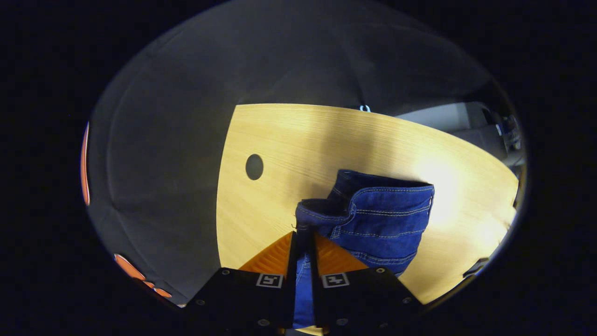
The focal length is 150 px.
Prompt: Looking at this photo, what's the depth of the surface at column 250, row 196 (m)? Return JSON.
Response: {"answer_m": 0.292}

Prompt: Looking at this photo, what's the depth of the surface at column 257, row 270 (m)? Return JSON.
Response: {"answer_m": 0.072}

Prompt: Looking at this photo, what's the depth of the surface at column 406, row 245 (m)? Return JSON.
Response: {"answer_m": 0.135}

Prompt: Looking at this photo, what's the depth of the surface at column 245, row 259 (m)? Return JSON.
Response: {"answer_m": 0.332}

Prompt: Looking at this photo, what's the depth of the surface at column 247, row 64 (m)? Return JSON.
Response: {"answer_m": 0.250}

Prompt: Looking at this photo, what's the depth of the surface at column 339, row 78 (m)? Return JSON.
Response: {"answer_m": 0.433}

